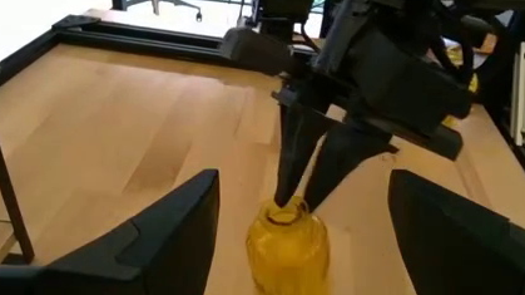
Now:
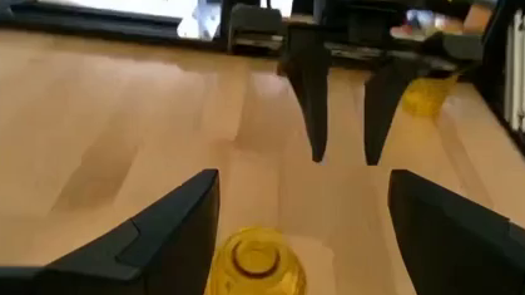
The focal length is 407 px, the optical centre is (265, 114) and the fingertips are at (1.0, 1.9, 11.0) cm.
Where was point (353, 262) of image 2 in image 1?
[368, 244]
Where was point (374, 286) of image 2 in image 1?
[384, 264]
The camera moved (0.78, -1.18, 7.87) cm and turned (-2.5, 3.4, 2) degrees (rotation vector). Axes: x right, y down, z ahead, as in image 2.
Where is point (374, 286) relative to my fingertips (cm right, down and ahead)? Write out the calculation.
Same point in image 1: (384, 264)
Lens distortion: small
With the camera's turn undone = (384, 264) rotated by (2.5, -3.4, -2) degrees = (361, 238)
Parallax in y = 238 - 286 = -48 px
Pixels from centre = 238 - 114 = 124 px
Depth = (focal length * move down - pixels from centre * move ahead) / parallax = (407 * (-1.18) - 124 * 7.87) / (-48) = (-480.26 - 975.88) / (-48) = -1456.14 / (-48) = 30.3 cm
Right of the camera = (x - centre x) * depth / focal length = (374 - 265) * 30.3 / 407 = 8.1 cm
Down from the camera = (y - centre y) * depth / focal length = (286 - 114) * 30.3 / 407 = 12.8 cm
Offset = (right, down, depth) - fingertips = (8.1, 12.8, 30.3) - (1.0, 1.9, 11.0) = (7.1, 10.9, 19.3) cm
Between the fingers? no
